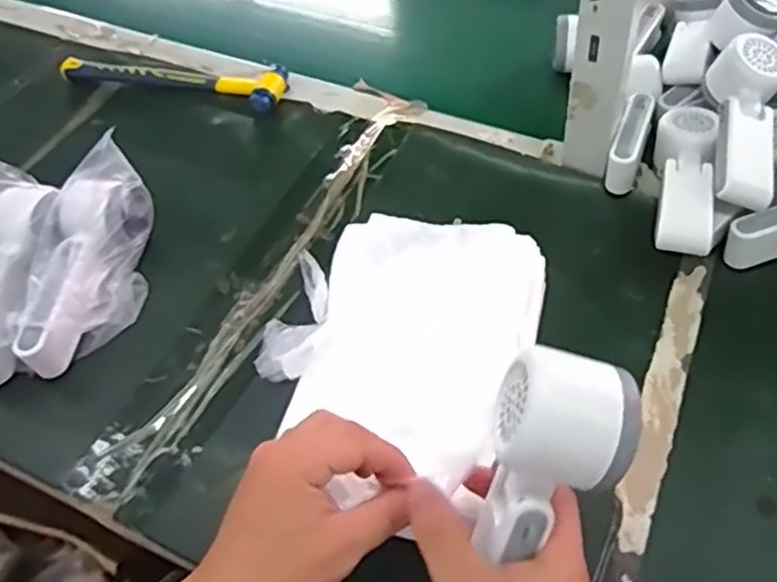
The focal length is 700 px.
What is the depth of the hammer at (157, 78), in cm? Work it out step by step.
Edge pixels: (61, 75), (288, 88)
Physical size across the line of sight: about 24.1 cm
Size in the image = sqrt((288 - 61)^2 + (88 - 75)^2) = 227 px
Distance from the camera = focal length * physical size / size in the image = 700 * 24.1 / 227 = 74.3 cm
